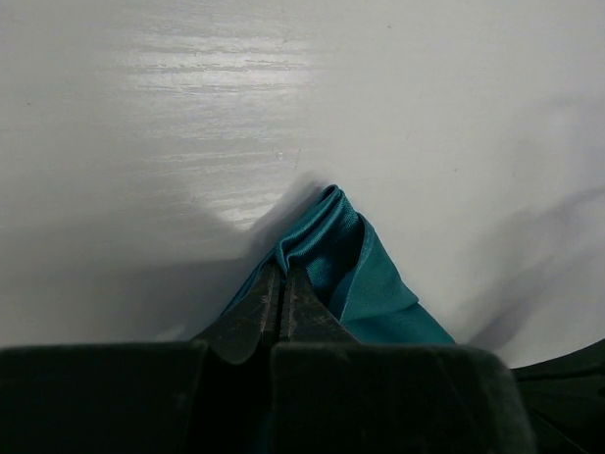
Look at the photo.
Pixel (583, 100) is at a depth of 0.261 m.
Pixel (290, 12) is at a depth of 0.126 m.
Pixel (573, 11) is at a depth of 0.219 m.
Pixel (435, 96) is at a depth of 0.177 m.
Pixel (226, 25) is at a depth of 0.116 m.
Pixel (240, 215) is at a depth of 0.140 m.
